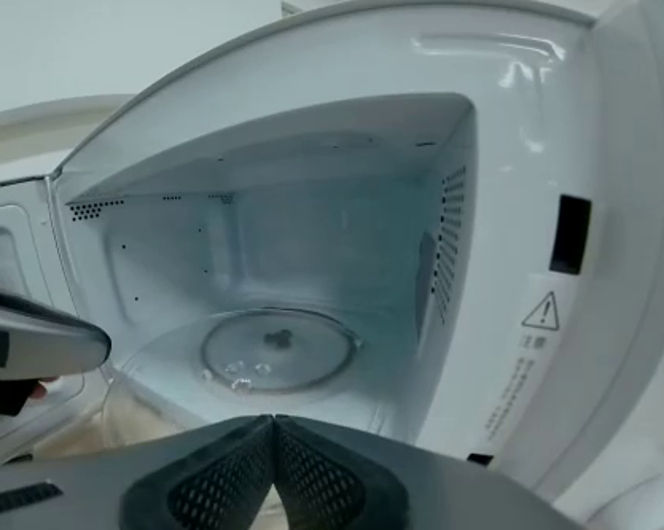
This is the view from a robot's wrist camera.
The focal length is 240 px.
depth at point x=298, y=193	34 centimeters
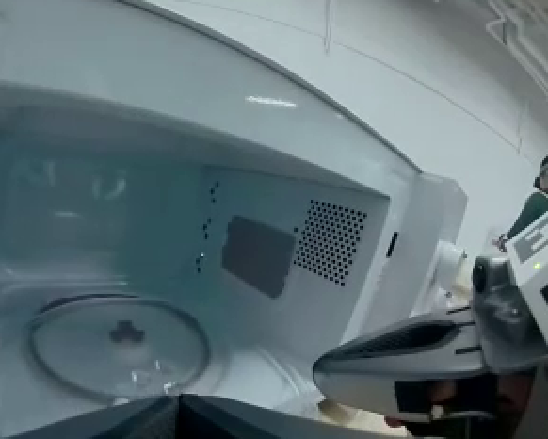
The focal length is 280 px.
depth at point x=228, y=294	34 centimeters
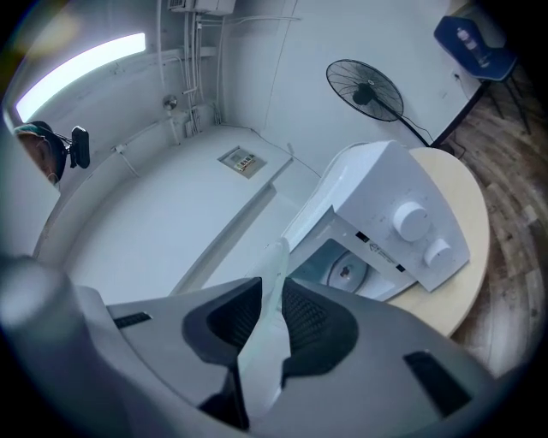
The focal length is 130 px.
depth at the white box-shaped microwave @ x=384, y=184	10 centimeters
